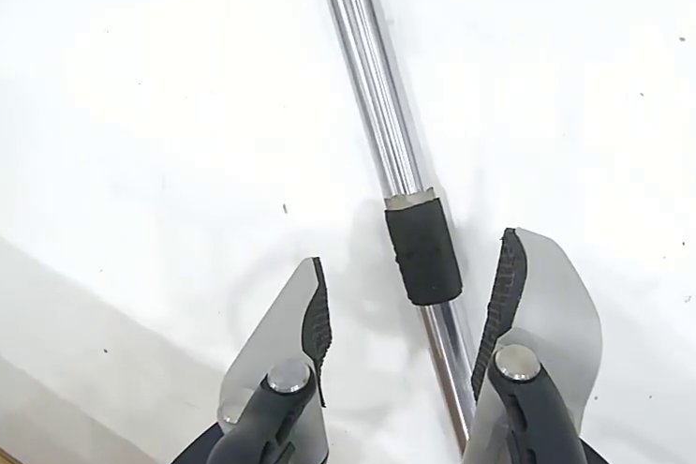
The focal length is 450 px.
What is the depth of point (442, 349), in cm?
15.2
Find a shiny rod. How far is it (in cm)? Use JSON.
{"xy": [367, 52], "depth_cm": 13.2}
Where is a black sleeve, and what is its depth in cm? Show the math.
Location: (422, 250)
Endpoints: (410, 195), (437, 304)
Size in pixels = √((437 − 410)² + (304 − 195)²) = 112 px
Actual size ≈ 3.6 cm
Distance = focal length × actual size / size in pixels = 450 × 3.6 / 112 = 14.5 cm
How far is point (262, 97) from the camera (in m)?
0.160
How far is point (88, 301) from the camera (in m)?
0.206
